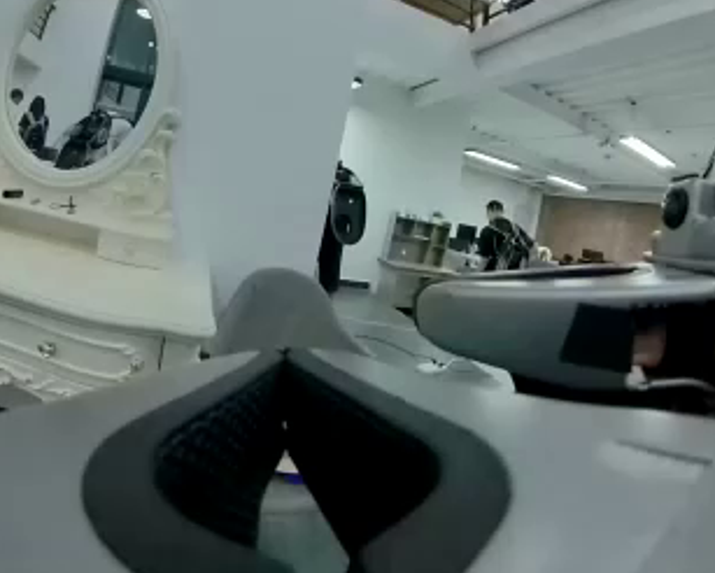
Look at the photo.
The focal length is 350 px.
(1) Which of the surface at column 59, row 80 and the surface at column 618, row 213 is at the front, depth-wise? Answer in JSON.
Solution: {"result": "surface at column 59, row 80"}
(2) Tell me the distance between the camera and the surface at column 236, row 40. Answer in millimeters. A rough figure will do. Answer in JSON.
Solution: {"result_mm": 817}
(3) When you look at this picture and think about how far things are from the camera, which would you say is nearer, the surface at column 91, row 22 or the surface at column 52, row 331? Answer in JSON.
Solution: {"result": "surface at column 52, row 331"}
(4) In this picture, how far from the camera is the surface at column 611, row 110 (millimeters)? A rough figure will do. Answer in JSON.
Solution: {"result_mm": 3515}
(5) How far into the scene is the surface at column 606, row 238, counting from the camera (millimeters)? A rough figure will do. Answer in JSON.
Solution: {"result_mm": 5194}
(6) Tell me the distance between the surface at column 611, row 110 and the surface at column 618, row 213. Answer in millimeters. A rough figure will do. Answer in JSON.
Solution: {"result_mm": 2079}
